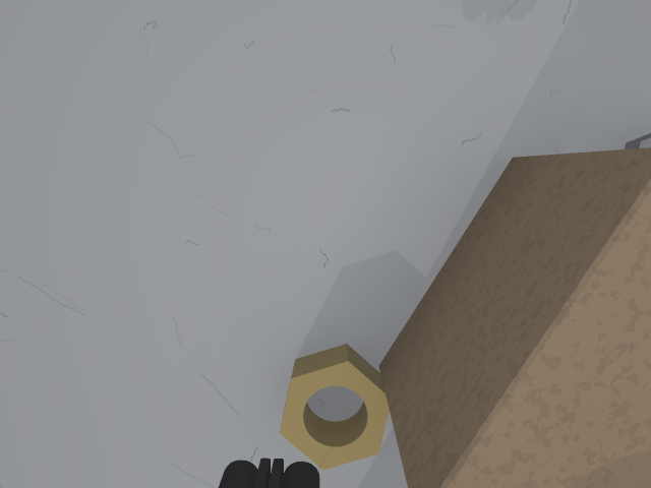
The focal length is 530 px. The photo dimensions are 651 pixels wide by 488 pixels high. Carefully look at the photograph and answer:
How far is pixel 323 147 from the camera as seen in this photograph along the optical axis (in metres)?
0.171

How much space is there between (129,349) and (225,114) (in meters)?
0.086

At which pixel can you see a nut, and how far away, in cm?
[338, 434], 17.5 cm

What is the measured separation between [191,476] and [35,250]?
0.095 metres

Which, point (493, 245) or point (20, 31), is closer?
point (493, 245)

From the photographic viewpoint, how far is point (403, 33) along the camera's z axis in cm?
16.6

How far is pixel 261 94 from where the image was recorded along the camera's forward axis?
169mm

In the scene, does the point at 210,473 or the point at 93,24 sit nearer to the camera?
the point at 93,24

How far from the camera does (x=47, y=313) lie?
180 mm

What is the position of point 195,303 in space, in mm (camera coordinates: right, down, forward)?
(-44, 20, 179)

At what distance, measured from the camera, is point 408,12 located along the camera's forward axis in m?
0.165

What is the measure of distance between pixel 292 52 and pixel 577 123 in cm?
9.3

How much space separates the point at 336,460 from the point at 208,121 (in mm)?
115

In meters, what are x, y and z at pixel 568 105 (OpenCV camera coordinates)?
(0.077, -0.044, 0.168)

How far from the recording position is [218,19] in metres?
0.166

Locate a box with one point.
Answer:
[535,336]

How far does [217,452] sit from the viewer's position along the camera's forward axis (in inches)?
7.32

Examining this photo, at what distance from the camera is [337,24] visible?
6.52 inches
